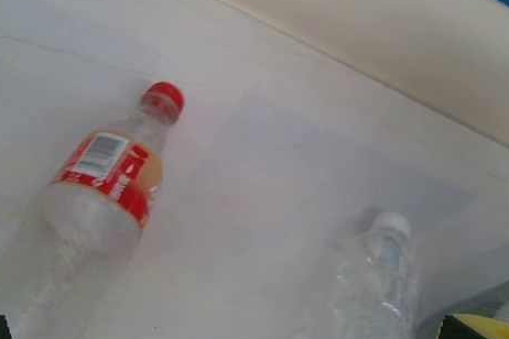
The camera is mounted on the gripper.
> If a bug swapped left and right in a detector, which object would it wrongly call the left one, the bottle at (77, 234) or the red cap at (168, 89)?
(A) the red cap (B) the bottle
(A)
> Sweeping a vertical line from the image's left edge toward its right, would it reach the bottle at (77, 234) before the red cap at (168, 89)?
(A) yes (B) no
(A)
